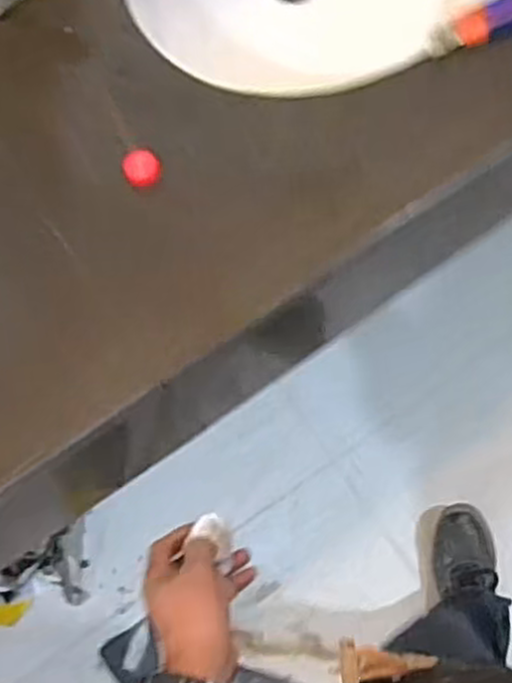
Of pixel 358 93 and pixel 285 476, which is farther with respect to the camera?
pixel 285 476

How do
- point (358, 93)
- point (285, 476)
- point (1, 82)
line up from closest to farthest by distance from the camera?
point (358, 93) → point (1, 82) → point (285, 476)

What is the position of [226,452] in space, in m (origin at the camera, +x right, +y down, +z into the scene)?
(-0.050, 0.207, 1.398)

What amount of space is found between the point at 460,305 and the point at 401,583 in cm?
53.7

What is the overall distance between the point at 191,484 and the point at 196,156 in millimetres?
806

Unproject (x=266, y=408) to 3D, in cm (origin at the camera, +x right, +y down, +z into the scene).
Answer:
(2.4, 12.7, 141.3)

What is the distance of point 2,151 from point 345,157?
1.027 feet

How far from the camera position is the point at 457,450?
1425mm

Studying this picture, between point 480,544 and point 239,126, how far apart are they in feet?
2.919

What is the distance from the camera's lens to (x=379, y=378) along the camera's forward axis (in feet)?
4.712

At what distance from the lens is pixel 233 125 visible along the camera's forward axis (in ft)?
2.283

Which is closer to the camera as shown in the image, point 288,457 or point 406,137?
point 406,137

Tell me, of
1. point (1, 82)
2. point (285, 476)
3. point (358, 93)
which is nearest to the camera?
point (358, 93)

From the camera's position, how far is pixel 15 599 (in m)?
1.412

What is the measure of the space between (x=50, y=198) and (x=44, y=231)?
0.031 meters

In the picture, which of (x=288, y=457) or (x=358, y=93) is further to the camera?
(x=288, y=457)

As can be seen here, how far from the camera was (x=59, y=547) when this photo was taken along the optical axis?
143.3 cm

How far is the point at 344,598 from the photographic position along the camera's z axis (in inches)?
54.49

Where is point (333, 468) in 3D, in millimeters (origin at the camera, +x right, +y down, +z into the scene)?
(150, 245, 1431)

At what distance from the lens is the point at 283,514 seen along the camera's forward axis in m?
1.410

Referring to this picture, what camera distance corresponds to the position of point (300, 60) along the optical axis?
1.057m

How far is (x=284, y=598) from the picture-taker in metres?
1.382

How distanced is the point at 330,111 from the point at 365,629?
1018 millimetres
